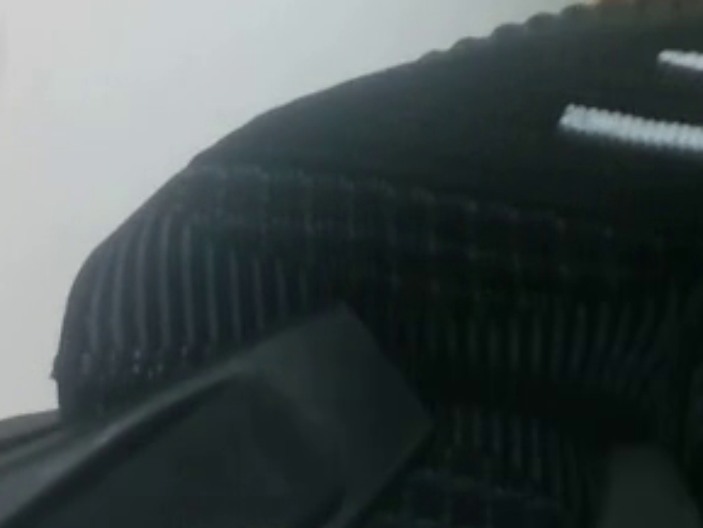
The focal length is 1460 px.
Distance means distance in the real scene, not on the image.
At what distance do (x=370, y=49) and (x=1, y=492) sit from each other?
0.38m

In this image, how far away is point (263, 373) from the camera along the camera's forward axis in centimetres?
17.9

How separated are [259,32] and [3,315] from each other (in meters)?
0.18

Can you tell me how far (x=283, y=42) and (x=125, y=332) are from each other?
39.8 cm

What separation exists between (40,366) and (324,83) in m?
0.18

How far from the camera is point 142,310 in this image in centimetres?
18.7

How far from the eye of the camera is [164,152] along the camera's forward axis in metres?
0.61

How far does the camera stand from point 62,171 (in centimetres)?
64.9

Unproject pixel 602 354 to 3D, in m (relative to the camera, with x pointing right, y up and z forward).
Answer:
(0.029, -0.010, 0.168)

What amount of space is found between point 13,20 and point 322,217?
547 mm

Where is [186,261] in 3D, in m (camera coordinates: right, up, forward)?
(-0.021, 0.000, 0.185)

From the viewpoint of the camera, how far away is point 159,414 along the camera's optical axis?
18.1cm

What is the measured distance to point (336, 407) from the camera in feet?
0.59

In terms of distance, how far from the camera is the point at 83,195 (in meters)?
0.64

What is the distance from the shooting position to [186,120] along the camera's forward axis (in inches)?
23.72

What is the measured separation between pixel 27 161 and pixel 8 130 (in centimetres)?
2.3

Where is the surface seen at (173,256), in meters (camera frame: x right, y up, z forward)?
(-0.022, 0.001, 0.186)

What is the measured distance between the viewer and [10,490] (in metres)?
0.18
